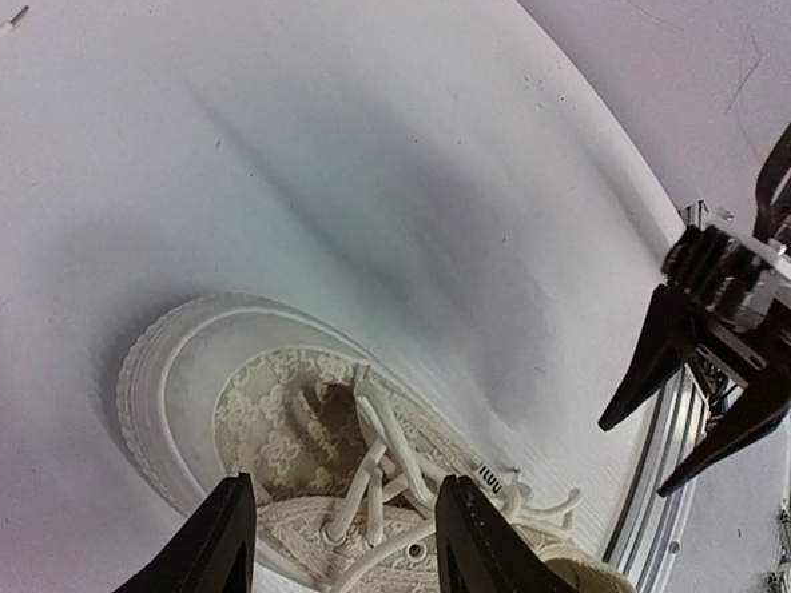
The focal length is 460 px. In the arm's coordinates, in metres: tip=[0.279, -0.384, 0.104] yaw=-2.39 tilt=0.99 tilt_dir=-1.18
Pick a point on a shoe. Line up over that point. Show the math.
Shoe: pixel (346, 456)
Spot straight below the gripper: (265, 482)
Offset right in the picture ≈ 0.034 m
Offset up in the picture ≈ 0.011 m
Picture right, in the arm's axes = (cos(yaw), sin(yaw)) = (cos(-2.39), sin(-2.39)) = (-0.731, -0.683)
Picture up, in the arm's axes = (-sin(yaw), cos(yaw)) = (0.683, -0.731)
Move = offset right × picture right + offset up × picture up = 0.034 × (-0.731, -0.683) + 0.011 × (0.683, -0.731) = (-0.017, -0.031) m
Goal = tip + move = (0.279, -0.384) + (-0.017, -0.031) = (0.262, -0.415) m
Distance to move = √((-0.017)² + (-0.031)²) = 0.035 m
Already lined up (within 0.02 m)? 0.035 ≥ 0.02, so no
